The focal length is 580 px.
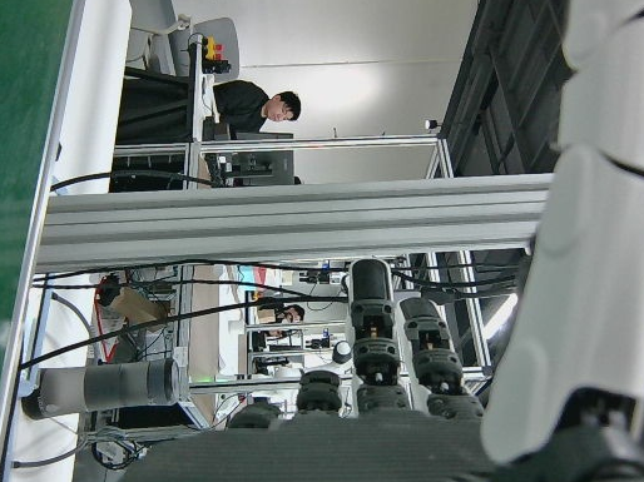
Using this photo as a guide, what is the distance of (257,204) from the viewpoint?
19.48 inches

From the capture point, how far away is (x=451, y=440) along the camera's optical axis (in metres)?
0.094

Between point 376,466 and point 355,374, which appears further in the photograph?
point 355,374

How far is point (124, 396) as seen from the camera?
90.0 cm

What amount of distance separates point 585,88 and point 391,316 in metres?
0.153

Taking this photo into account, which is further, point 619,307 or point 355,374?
point 355,374

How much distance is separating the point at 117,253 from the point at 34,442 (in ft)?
1.970

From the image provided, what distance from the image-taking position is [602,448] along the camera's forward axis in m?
0.066

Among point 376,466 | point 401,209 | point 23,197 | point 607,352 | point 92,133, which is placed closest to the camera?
point 607,352

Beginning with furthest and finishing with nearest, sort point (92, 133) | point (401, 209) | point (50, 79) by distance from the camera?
1. point (92, 133)
2. point (401, 209)
3. point (50, 79)

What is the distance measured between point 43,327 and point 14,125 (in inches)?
21.81

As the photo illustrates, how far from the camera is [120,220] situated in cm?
48.4

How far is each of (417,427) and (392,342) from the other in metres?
0.109

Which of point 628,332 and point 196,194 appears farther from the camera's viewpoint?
point 196,194

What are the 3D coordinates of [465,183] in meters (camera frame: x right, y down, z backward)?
(0.125, -0.050, -0.507)

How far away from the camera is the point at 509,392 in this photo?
76 millimetres

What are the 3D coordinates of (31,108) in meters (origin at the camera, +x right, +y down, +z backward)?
(-0.165, -0.076, -0.333)

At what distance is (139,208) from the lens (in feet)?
1.609

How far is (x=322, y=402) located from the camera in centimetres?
20.5

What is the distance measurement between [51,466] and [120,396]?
0.203 meters

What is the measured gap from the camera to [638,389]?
6.8 cm

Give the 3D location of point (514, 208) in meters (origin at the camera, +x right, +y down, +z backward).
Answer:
(0.164, -0.028, -0.497)
